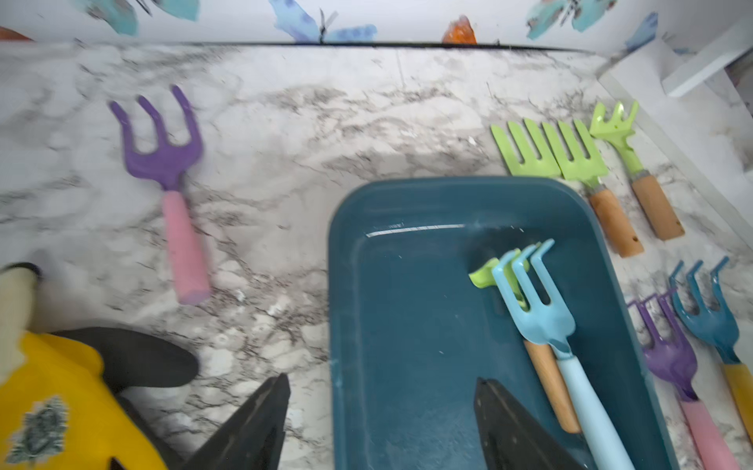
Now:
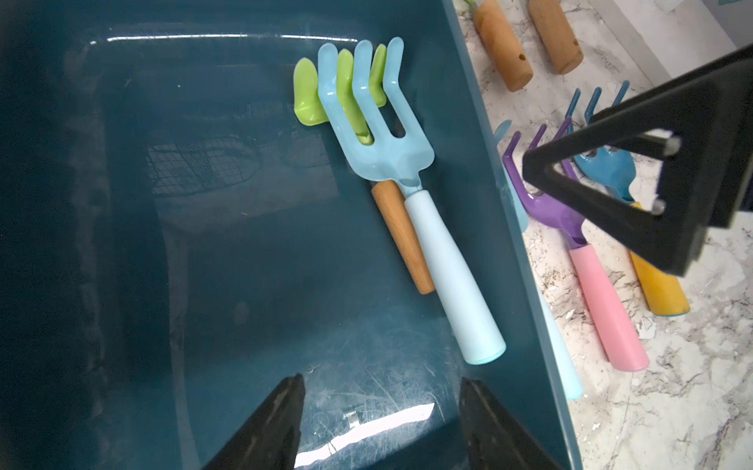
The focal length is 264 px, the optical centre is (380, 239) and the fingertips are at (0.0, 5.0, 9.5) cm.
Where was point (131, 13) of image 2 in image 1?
[386, 223]
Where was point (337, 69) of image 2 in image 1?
[506, 259]
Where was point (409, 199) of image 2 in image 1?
[563, 362]
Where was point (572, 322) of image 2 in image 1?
[686, 467]
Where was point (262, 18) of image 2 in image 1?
[454, 217]
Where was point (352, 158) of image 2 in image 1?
[518, 322]
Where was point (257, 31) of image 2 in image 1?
[447, 223]
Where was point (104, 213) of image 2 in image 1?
[362, 344]
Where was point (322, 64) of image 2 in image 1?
[504, 258]
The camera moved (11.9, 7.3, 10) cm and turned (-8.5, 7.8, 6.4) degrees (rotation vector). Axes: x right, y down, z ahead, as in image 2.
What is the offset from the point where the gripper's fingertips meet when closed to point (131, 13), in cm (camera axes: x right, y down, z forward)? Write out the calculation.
Match in image 1: (386, 223)
Lens distortion: small
Without the rotation = (386, 223) rotated by (8.5, -7.8, -6.4) degrees = (346, 184)
Shift in x = 346 - 131 = 215 px
Pixels from centre = 346 - 380 = -34 px
Depth = (focal length × move right - pixels from centre × move ahead) / shift = (264 × 11.9 - (-34) × 10) / 215 = (3141.6 - (-340)) / 215 = 3481.6 / 215 = 16.2 cm
Right of the camera ≈ -15.3 cm
Down from the camera ≈ -13.0 cm
Offset = (right, down, depth) - fingertips = (-15.3, -13.0, 16.2) - (0.0, 5.0, 9.5) = (-15.3, -18.0, 6.7) cm
Would closing now pinch that exact spot? no
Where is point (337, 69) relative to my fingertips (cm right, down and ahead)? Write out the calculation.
Match in image 1: (506, 259)
Lens distortion: small, but non-square pixels can throw off triangulation
Estimated depth ≈ 18.0 cm
Right of the camera ≈ -2.9 cm
Down from the camera ≈ -10.9 cm
Offset = (right, down, depth) - fingertips = (-2.9, -10.9, 18.0) - (0.0, 5.0, 9.5) = (-2.9, -15.9, 8.5) cm
Would closing now pinch that exact spot? no
